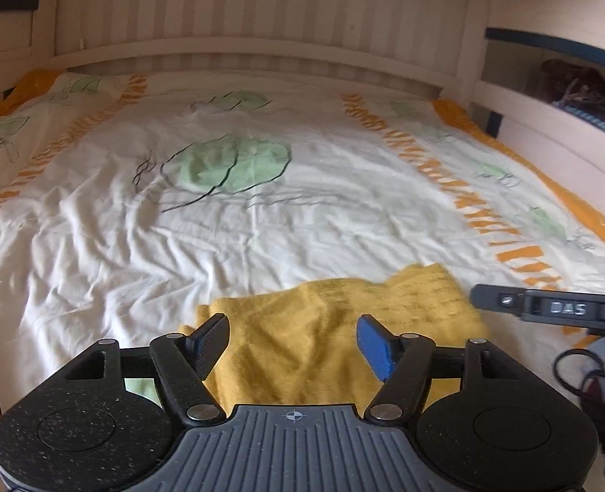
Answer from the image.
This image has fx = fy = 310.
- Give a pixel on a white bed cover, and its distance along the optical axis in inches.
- (x=256, y=222), 14.7 inches
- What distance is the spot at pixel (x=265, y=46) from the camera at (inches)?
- About 40.5 inches from the camera.
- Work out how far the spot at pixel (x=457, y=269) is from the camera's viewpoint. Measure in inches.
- It's 12.9 inches away.
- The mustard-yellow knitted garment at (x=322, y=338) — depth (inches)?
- The camera is 7.7 inches from the mustard-yellow knitted garment at (x=322, y=338).
